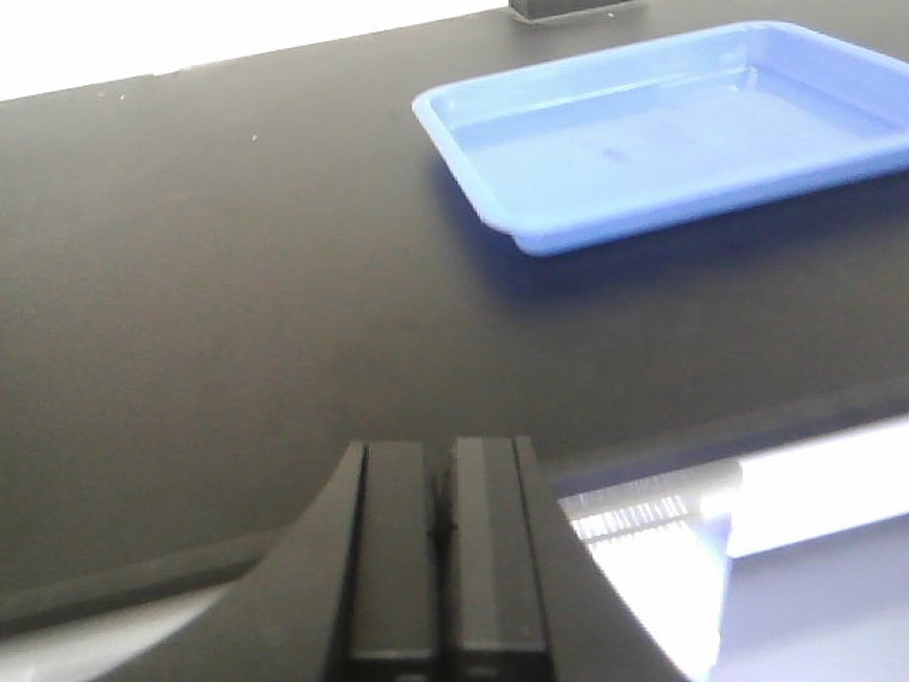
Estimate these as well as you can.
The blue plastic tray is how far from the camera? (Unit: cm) The camera is 50.4cm from the blue plastic tray.
